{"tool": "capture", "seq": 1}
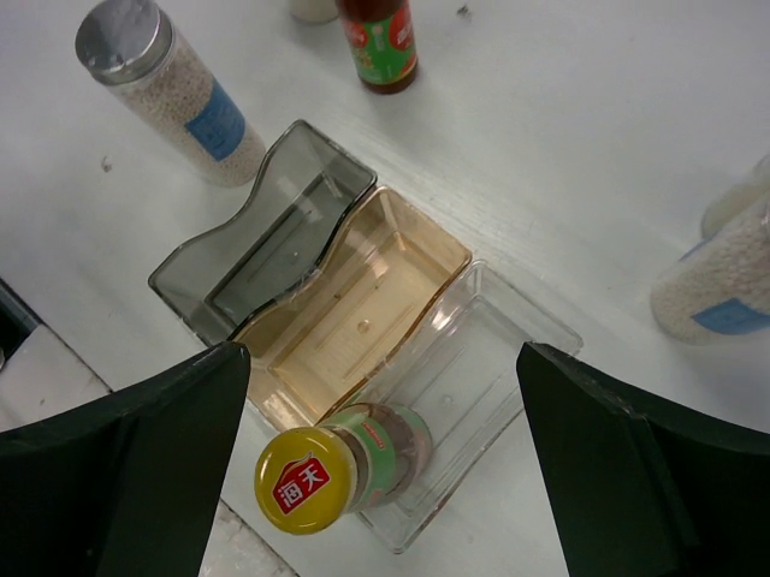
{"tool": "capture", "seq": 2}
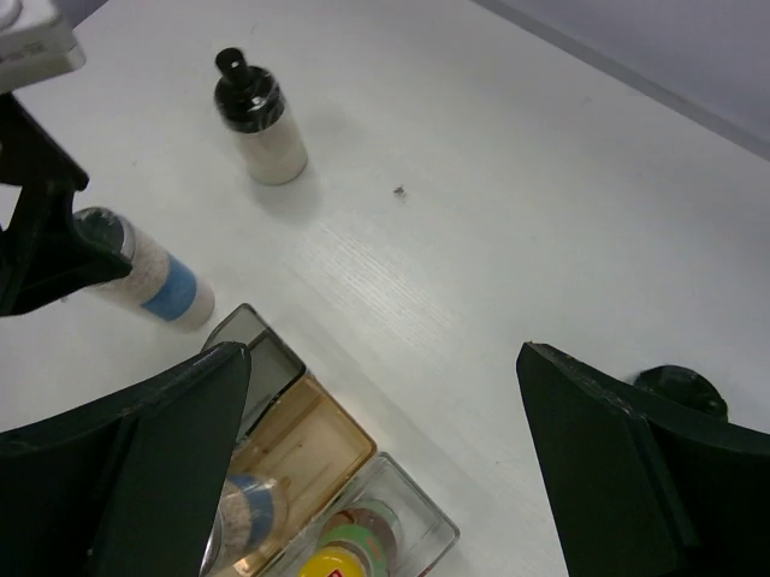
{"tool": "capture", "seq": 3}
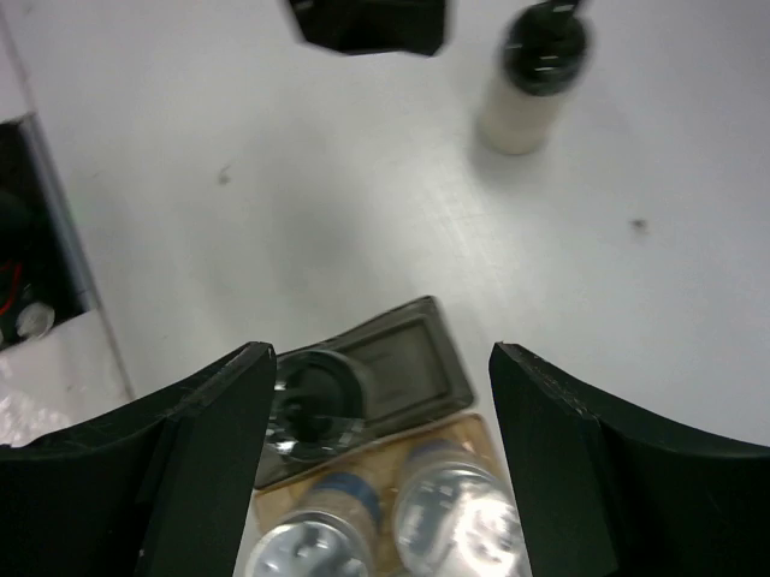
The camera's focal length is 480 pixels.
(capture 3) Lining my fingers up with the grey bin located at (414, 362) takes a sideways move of 2.6 cm to the right.
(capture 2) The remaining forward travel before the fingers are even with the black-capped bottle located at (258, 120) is 29.1 cm.
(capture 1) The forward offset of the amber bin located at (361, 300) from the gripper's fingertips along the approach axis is 14.6 cm.
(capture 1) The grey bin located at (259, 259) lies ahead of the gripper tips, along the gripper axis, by 18.7 cm.
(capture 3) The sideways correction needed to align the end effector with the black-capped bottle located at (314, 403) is 3.6 cm to the left.
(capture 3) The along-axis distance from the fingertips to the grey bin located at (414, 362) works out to 11.9 cm.
